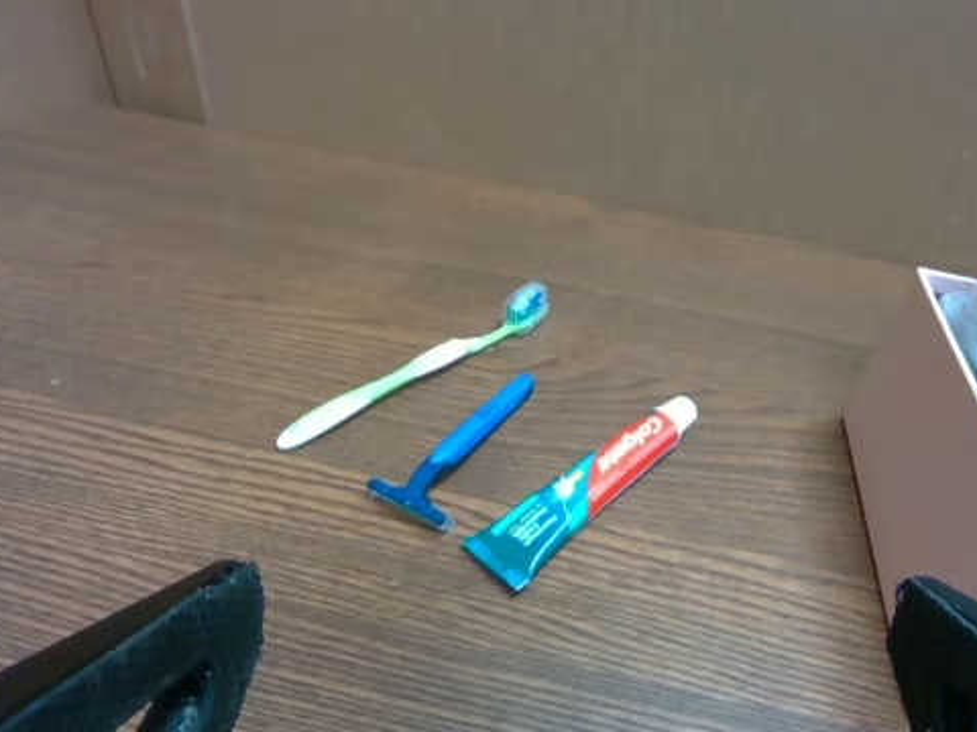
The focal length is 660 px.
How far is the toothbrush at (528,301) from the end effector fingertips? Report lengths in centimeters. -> 33.1 centimeters from the fingertips.
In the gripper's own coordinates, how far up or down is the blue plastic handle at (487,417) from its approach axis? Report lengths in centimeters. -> The gripper should go 9.7 centimeters down.
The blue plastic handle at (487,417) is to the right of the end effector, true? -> No.
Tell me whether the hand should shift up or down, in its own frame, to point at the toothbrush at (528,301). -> Shift down.
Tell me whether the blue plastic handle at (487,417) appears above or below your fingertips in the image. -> In the image, the blue plastic handle at (487,417) is above the fingertips.
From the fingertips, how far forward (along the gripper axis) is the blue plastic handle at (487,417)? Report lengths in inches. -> 8.6 inches or so.
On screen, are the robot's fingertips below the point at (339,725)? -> No.
